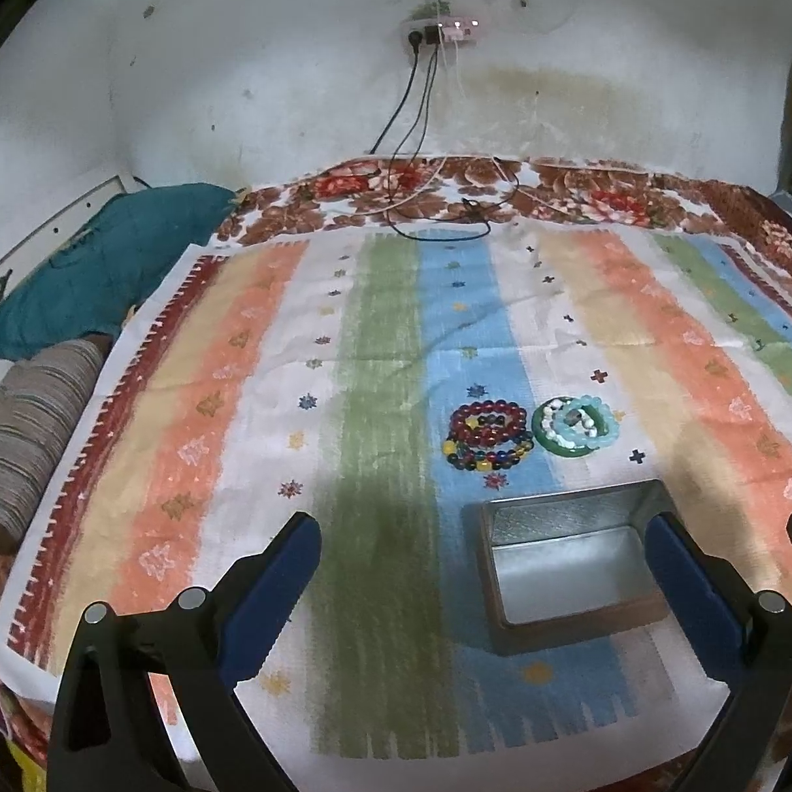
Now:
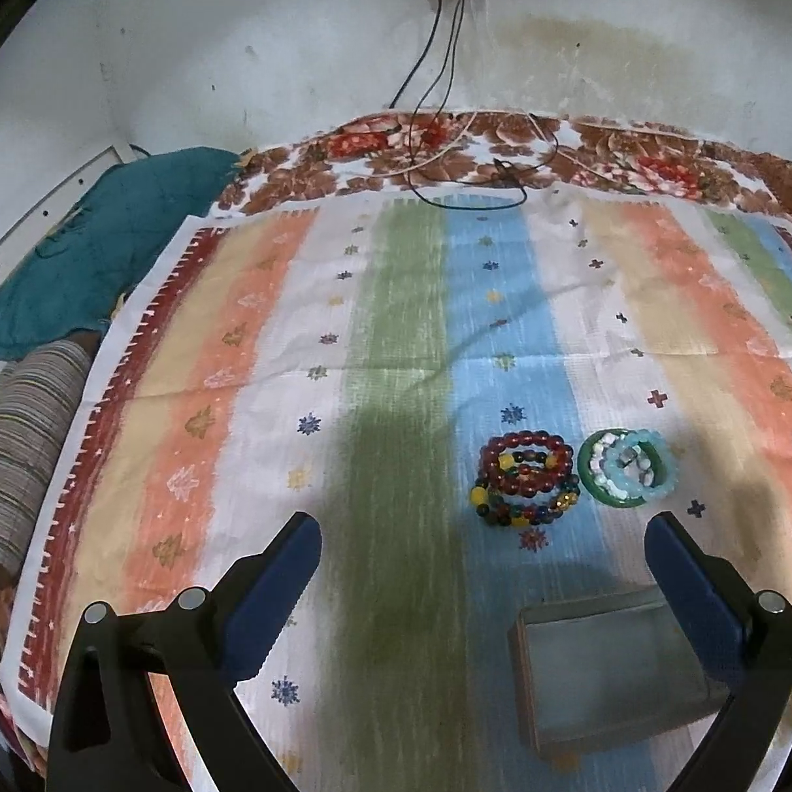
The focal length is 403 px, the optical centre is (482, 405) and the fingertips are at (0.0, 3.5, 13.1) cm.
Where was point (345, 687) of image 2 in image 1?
[332, 603]
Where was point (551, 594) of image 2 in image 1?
[514, 521]
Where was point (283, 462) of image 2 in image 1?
[285, 430]
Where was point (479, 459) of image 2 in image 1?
[449, 423]
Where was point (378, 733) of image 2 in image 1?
[361, 646]
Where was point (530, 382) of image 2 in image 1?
[490, 367]
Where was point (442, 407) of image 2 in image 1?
[418, 387]
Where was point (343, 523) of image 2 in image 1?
[334, 471]
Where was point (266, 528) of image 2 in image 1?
[267, 480]
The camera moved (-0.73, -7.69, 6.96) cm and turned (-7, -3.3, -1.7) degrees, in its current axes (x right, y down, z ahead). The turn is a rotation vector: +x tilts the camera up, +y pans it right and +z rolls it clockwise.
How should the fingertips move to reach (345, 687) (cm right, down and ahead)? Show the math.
Same point in image 1: (332, 603)
Lens distortion: too large to triangulate
Depth ≈ 20.8 cm
Right of the camera ≈ -9.1 cm
Down from the camera ≈ 18.7 cm
From the fingertips = (right, down, depth) - fingertips = (-9.1, 18.7, 20.8) - (0.0, 3.5, 13.1) = (-9.1, 15.2, 7.7) cm
Would the fingertips close on that exact spot? no
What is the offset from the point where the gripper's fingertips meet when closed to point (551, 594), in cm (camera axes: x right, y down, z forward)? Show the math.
Same point in image 1: (514, 521)
Lens distortion: too large to triangulate
Depth ≈ 26.4 cm
Right of the camera ≈ 5.0 cm
Down from the camera ≈ 13.6 cm
From the fingertips = (right, down, depth) - fingertips = (5.0, 13.6, 26.4) - (0.0, 3.5, 13.1) = (5.0, 10.1, 13.3) cm
Would the fingertips close on that exact spot? no
